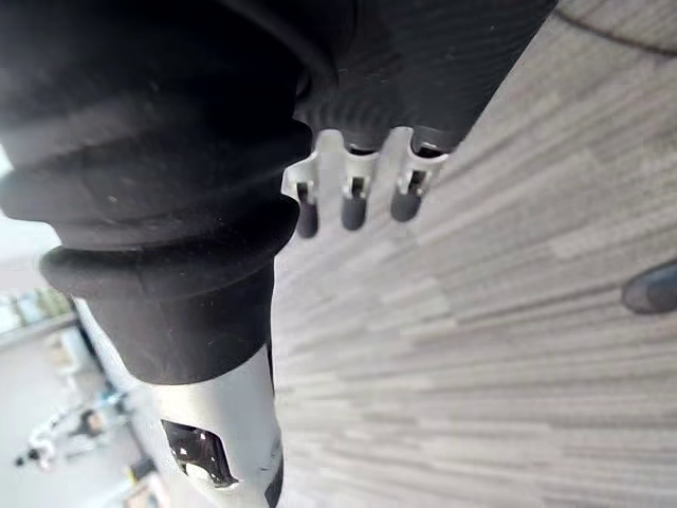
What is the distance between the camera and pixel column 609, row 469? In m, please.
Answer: 0.560
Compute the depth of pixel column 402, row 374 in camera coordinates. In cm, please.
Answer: 87.2
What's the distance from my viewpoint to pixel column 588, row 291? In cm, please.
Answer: 49.6
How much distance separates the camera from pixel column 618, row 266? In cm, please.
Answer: 45.7
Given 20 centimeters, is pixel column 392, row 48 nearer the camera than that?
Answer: yes
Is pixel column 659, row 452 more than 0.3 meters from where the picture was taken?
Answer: yes
